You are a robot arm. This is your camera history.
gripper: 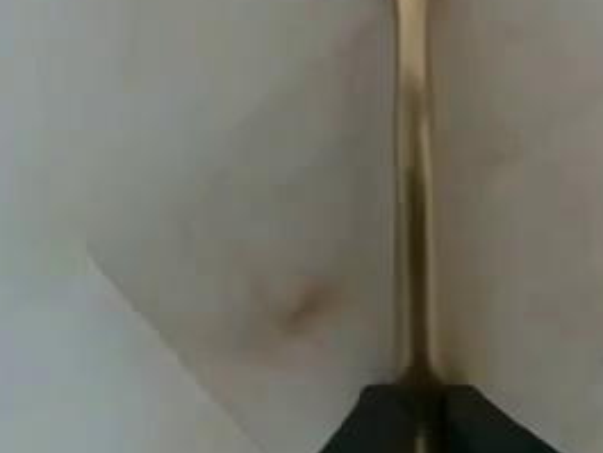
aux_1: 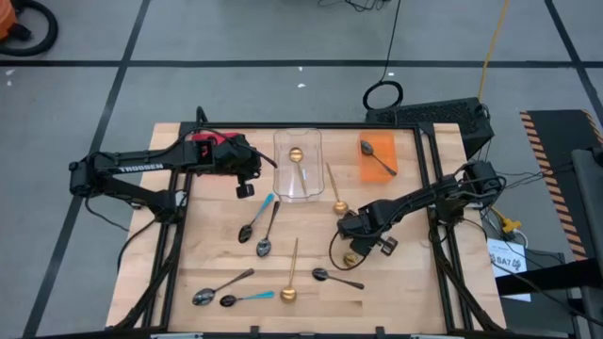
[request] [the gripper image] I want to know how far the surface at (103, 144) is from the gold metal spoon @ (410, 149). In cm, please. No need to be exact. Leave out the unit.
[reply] 4
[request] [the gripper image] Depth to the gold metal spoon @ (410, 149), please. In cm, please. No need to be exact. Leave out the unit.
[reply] 9
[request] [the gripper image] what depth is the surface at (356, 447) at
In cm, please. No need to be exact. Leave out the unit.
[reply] 8
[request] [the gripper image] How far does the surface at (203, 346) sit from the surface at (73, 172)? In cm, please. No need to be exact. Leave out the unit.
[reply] 3
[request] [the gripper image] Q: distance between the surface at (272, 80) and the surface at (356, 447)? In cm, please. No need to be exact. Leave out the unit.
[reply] 5
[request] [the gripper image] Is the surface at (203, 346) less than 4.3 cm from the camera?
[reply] no
